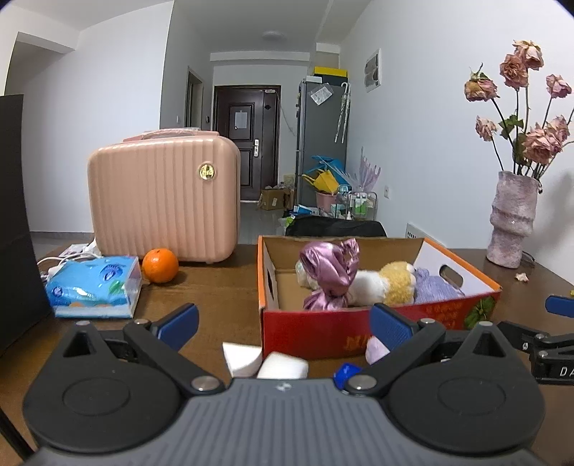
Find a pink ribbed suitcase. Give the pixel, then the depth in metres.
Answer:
[165,197], 0.439 metres

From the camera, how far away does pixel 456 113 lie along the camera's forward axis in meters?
0.979

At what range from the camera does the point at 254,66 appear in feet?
13.008

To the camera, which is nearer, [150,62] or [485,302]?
[485,302]

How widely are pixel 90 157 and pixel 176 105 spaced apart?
2.812 metres

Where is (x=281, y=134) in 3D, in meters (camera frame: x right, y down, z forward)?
(-0.068, -1.855, 4.485)

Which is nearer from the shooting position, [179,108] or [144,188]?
[144,188]

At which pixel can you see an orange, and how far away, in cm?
(160, 265), 40.3 cm

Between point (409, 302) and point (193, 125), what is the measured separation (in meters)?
4.027

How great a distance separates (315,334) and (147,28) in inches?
126.79

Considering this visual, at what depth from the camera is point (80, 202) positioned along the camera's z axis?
8.073 feet

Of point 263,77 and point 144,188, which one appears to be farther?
point 263,77

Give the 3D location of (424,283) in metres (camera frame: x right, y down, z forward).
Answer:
(0.209, 0.065, 0.360)

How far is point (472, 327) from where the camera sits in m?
0.290

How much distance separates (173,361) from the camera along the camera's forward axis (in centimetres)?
6.7

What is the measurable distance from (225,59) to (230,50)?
0.652 feet

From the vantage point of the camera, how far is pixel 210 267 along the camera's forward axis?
0.494m

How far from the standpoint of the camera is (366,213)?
77.02 inches

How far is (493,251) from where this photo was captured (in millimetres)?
552

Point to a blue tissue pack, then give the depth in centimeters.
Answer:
[93,286], 29.3 centimeters
